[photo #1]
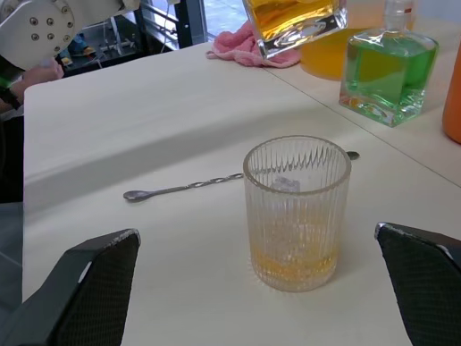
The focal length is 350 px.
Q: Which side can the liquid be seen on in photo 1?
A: right
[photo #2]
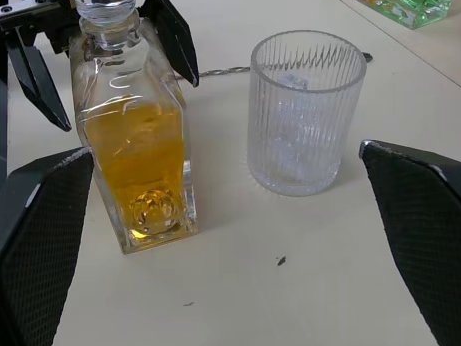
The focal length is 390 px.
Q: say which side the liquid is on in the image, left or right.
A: left
